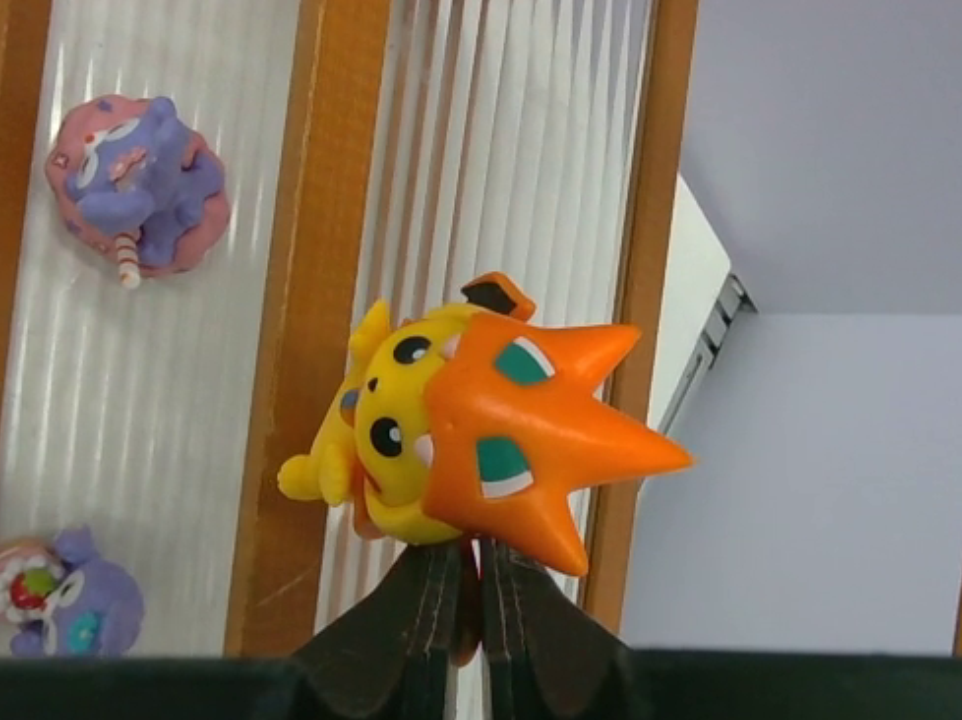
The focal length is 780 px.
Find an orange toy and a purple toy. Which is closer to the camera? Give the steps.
Orange toy: at (465, 423), depth ≈ 11.2 cm
Purple toy: at (132, 176), depth ≈ 23.2 cm
Depths: 11.2 < 23.2
Answer: orange toy
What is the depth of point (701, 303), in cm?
58.8
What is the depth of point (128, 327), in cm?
29.8
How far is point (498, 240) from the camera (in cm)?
22.1
